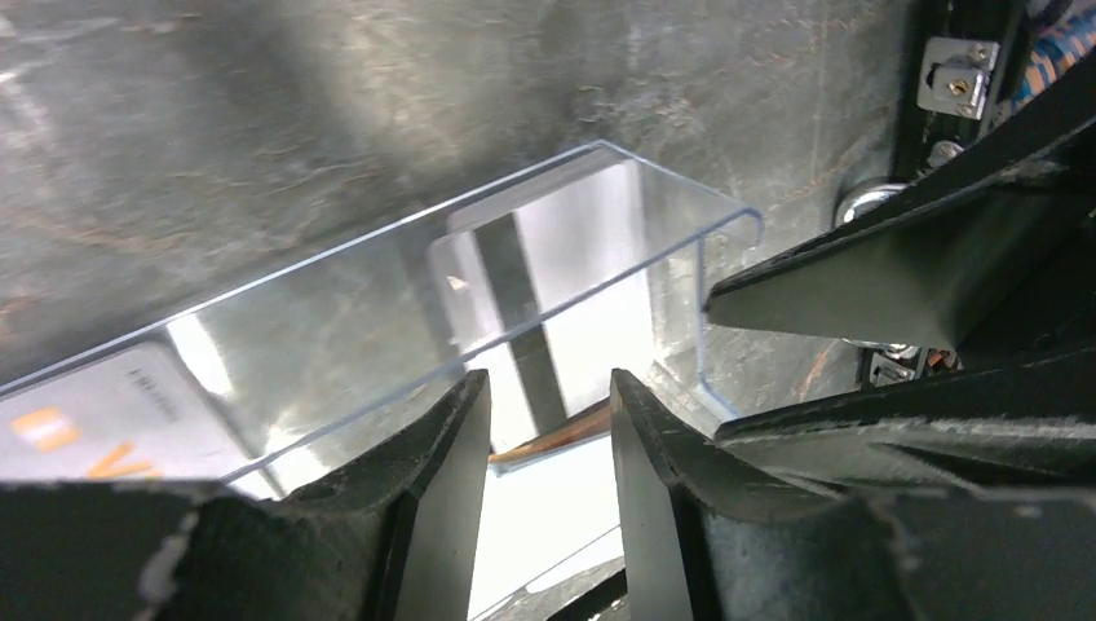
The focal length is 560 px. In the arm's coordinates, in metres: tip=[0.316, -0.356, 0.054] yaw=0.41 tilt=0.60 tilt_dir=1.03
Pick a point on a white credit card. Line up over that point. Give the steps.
White credit card: at (115, 421)
Spot straight below the gripper: (483, 308)
Offset right in the image: about -0.102 m
Offset up in the image: about -0.004 m
Image right, in the arm's axes = (cos(yaw), sin(yaw)) = (cos(0.41), sin(0.41)) = (0.917, 0.399)
Image up, in the arm's axes = (-sin(yaw), cos(yaw)) = (-0.399, 0.917)
Move = offset right * image right + offset up * image up = -0.102 * (0.917, 0.399) + (-0.004) * (-0.399, 0.917) = (-0.092, -0.044) m
Target = tip + move = (0.316, -0.356) + (-0.092, -0.044) = (0.224, -0.400) m
Distance to move = sqrt((-0.092)^2 + (-0.044)^2) = 0.102 m
Lined up before the move (within 0.02 m)? 0.102 >= 0.02, so no
